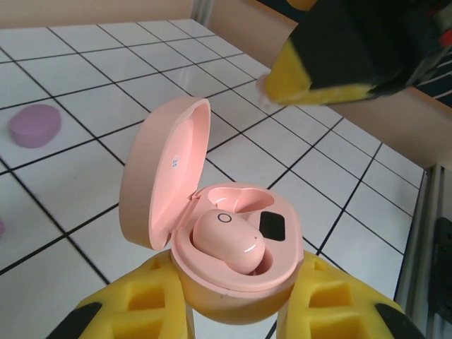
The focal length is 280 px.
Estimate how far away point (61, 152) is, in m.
0.326
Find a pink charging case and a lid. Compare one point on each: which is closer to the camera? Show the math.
Pink charging case: pixel (233, 282), depth ≈ 6.7 cm
Lid: pixel (166, 176), depth ≈ 9.0 cm
Comparison: 6.7 < 9.0
Answer: pink charging case
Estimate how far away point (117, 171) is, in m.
0.332
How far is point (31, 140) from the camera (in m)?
0.307
